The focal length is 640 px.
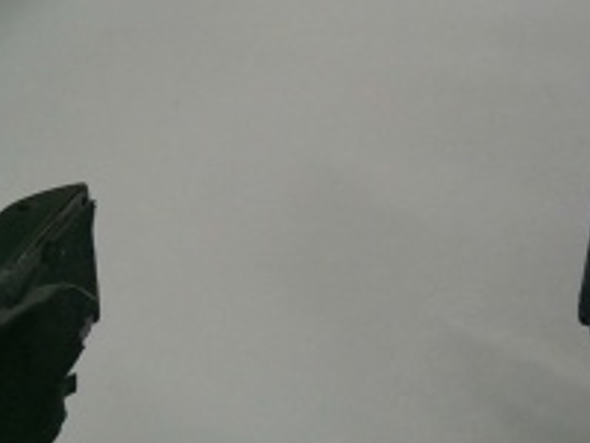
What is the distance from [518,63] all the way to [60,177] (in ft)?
0.590

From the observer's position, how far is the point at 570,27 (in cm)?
18.6

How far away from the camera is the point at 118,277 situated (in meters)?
0.221

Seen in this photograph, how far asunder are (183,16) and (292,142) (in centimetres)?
9.9

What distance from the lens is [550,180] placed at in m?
0.169

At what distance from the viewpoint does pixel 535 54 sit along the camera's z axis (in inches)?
7.39

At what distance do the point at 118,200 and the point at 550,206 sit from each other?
15.1 cm

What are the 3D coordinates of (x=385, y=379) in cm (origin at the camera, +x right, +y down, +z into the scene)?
(2.3, 4.0, 16.6)

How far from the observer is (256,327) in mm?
188

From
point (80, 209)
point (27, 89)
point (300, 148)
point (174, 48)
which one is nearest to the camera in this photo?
point (80, 209)

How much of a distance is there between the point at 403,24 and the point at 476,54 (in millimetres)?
31

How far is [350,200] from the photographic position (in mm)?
194

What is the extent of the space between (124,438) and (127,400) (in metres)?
0.011

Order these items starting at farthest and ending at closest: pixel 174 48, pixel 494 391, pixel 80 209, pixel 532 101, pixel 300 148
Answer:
pixel 174 48 > pixel 300 148 > pixel 532 101 > pixel 494 391 > pixel 80 209

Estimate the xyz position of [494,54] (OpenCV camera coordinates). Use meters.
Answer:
(0.061, -0.052, 0.194)

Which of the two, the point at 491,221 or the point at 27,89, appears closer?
the point at 491,221

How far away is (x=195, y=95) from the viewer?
246mm

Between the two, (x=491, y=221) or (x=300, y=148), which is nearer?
(x=491, y=221)

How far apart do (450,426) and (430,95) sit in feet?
0.323

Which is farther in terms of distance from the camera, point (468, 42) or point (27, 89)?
point (27, 89)

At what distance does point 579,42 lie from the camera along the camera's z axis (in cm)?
18.3

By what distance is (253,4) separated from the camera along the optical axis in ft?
0.841

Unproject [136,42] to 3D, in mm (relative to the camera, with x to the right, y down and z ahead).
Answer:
(-71, -80, 280)
